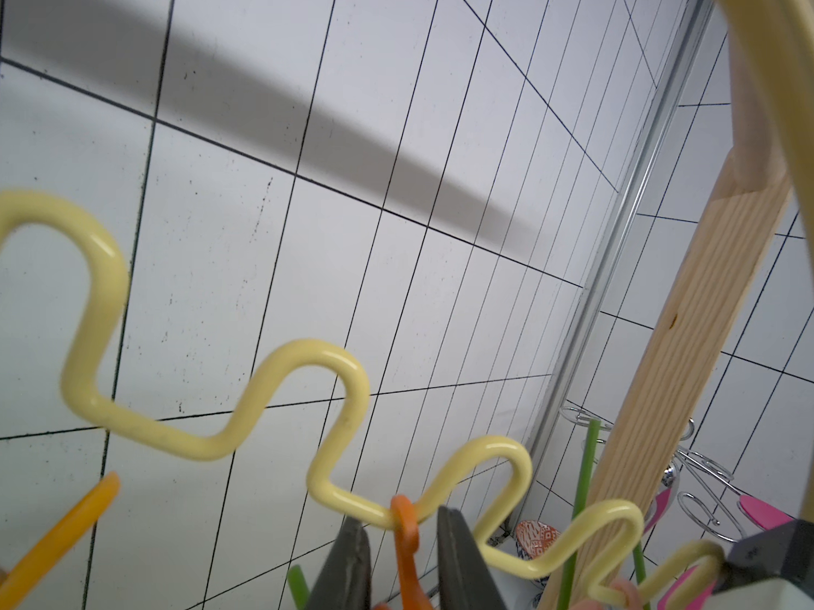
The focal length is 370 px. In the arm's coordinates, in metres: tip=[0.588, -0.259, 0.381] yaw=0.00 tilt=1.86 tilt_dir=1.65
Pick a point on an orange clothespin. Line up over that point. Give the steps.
Orange clothespin: pixel (407, 549)
Going straight down, the gripper lands at: (395, 525)
Offset right in the picture ≈ 0.002 m
Offset up in the picture ≈ -0.008 m
Picture right, in the arm's axes = (cos(yaw), sin(yaw)) = (cos(0.00), sin(0.00)) = (1.000, 0.000)
Picture up, in the arm's axes = (-sin(yaw), cos(yaw)) = (0.000, 1.000)
Move = offset right * picture right + offset up * picture up = 0.002 * (1.000, 0.000) + (-0.008) * (0.000, 1.000) = (0.002, -0.008) m
New position = tip + move = (0.588, -0.259) + (0.002, -0.008) = (0.590, -0.267) m
Length of the move = sqrt(0.002^2 + (-0.008)^2) = 0.008 m
Lined up before the move (within 0.02 m)? 0.008 < 0.02, so yes
